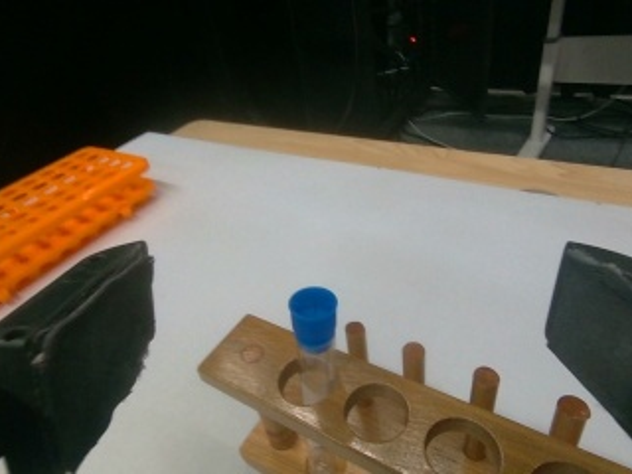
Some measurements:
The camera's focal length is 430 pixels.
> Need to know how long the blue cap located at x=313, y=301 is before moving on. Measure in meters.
0.021m
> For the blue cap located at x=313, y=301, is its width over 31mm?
No
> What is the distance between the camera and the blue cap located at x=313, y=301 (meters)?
0.144m
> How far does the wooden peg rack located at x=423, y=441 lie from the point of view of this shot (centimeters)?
13.8cm
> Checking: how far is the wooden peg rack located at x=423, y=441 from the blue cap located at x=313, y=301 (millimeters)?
58mm
